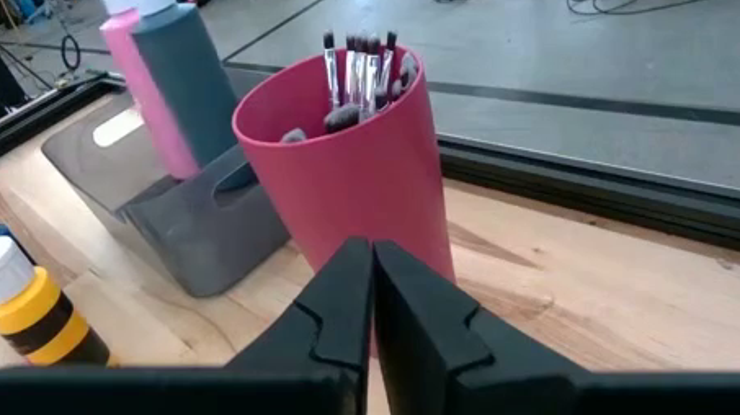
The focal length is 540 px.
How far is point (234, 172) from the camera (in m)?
0.30
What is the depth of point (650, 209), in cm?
26.4
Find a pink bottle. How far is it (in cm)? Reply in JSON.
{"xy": [167, 139], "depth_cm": 33.4}
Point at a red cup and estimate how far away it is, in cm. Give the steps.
Position in the image: (352, 180)
Edges: (261, 184), (438, 161)
Size in the image = √((438 - 261)² + (184 - 161)²) = 178 px
Physical size ≈ 6.8 cm
Depth = focal length × physical size / size in the image = 540 × 6.8 / 178 = 20.6 cm
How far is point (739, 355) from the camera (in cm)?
20.4
